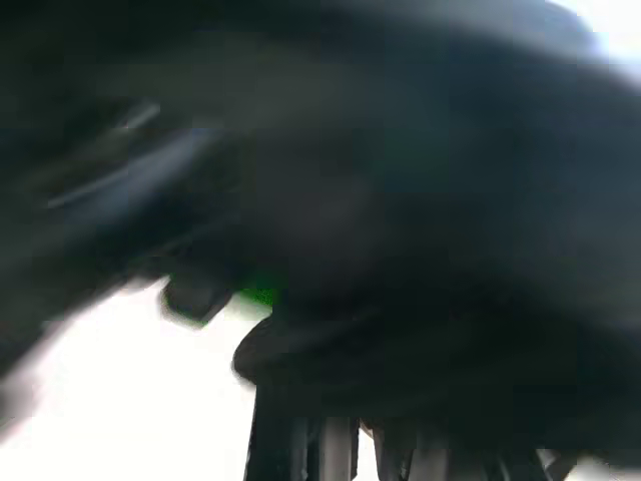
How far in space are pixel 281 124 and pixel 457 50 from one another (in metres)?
0.029

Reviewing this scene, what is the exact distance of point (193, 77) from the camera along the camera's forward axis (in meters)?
0.061

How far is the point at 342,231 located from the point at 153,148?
0.033m

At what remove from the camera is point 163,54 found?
0.061m

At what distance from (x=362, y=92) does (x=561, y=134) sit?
32 millimetres

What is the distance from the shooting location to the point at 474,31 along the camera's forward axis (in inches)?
2.40

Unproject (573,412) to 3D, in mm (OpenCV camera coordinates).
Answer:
(31, 21, 47)

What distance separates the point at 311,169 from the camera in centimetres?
6.2

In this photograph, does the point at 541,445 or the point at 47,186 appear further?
the point at 47,186

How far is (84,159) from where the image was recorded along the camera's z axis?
0.067 meters

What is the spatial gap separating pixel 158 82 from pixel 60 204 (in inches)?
1.11

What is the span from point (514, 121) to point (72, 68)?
0.070 m

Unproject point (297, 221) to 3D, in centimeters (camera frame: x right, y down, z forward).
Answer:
(-0.3, -0.3, 6.2)

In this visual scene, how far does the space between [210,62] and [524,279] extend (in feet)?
0.187

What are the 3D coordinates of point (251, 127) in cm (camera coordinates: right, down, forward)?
(-1.0, -1.8, 6.2)

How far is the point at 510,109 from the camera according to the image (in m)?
0.061

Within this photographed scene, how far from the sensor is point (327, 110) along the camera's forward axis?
0.061m

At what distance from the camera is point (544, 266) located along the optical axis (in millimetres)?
57

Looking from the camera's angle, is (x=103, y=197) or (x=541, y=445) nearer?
(x=541, y=445)

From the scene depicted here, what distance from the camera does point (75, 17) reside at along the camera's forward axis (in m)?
0.060
